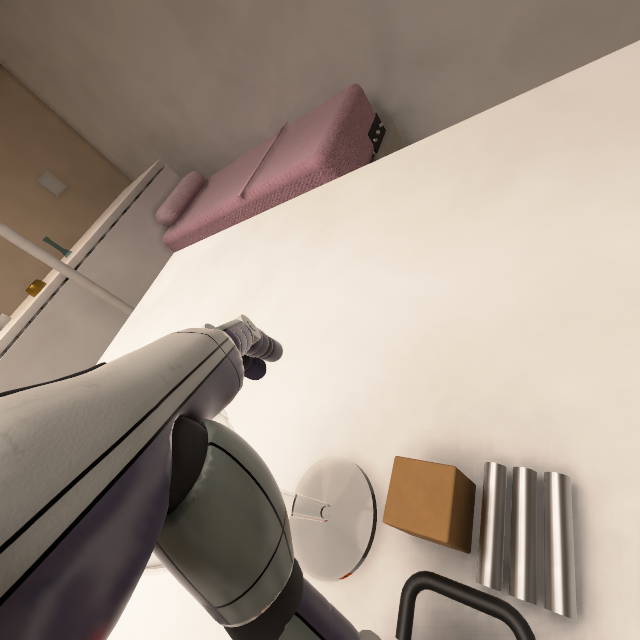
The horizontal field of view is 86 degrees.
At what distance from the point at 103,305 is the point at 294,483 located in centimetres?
206.7

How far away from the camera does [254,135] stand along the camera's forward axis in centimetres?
233.6

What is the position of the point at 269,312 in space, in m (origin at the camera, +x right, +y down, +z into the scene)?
(-0.093, -0.014, 0.632)

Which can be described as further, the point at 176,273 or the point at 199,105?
the point at 199,105

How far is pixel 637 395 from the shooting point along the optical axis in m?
0.251

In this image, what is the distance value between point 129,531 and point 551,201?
0.486m

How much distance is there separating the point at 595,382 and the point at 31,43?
3.480m

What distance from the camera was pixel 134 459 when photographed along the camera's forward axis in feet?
0.197

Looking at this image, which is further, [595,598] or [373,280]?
[373,280]

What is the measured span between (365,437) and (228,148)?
263.0 centimetres

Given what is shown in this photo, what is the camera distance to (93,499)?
0.170 ft

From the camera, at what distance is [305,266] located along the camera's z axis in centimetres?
65.1

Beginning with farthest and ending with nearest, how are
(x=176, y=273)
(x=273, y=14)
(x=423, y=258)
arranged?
1. (x=273, y=14)
2. (x=176, y=273)
3. (x=423, y=258)

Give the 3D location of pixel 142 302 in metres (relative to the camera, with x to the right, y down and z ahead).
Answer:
(-0.606, -0.060, 1.172)

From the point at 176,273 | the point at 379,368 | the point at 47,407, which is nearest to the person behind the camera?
the point at 47,407

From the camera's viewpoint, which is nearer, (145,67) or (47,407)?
(47,407)

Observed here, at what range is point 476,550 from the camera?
255 millimetres

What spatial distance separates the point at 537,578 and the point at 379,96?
2.181 metres

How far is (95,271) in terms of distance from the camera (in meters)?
2.000

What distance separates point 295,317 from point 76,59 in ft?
9.464

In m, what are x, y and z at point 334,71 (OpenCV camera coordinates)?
(0.078, -1.343, 1.854)

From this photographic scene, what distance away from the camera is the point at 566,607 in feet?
0.661

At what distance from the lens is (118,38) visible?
2.068 metres
